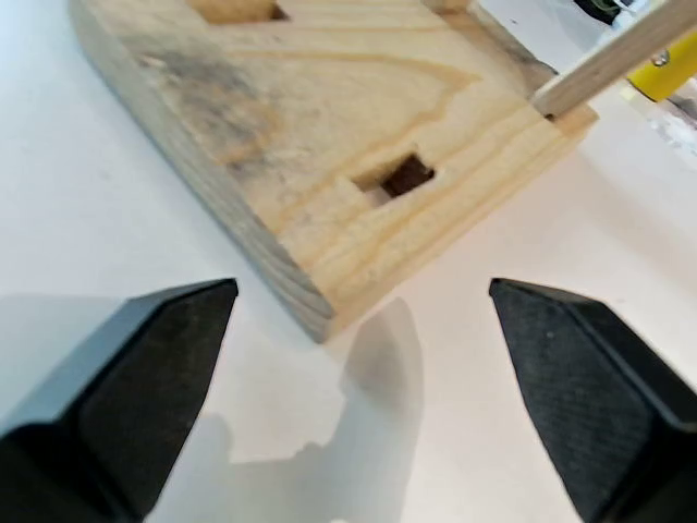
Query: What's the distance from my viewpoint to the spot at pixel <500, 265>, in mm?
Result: 153
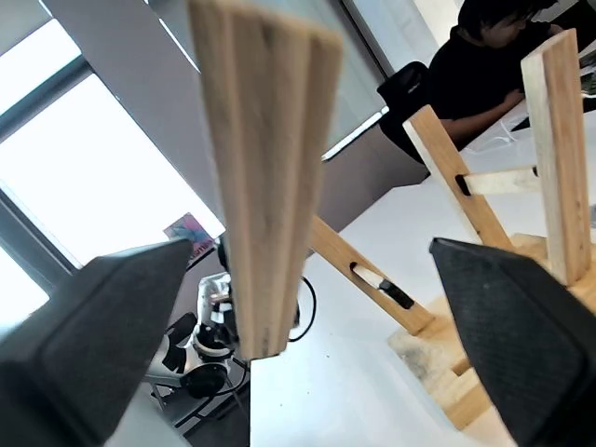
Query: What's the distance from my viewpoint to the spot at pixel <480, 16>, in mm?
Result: 894
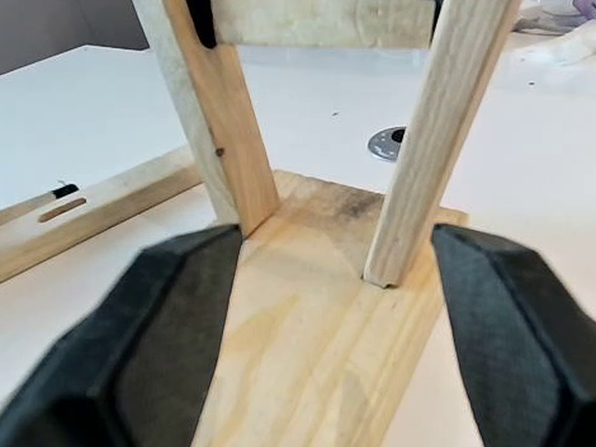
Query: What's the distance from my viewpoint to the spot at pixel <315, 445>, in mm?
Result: 127
